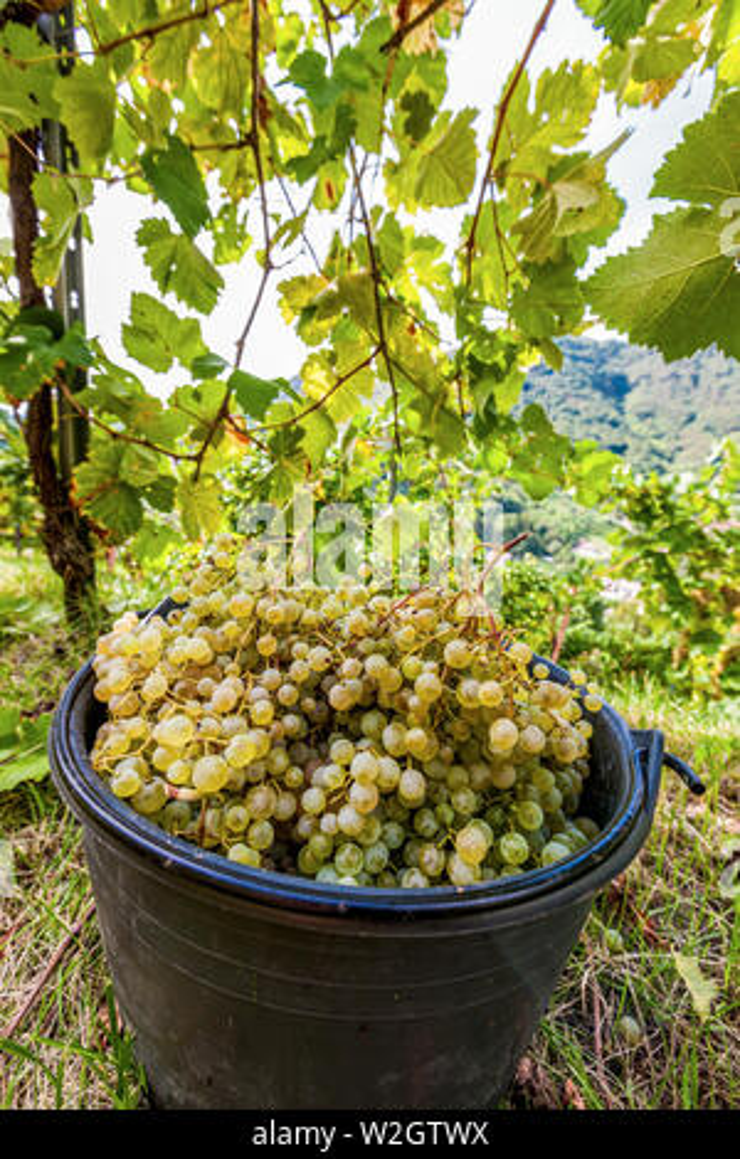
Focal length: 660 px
The bucket rim — real length in mm?
Answer:
304
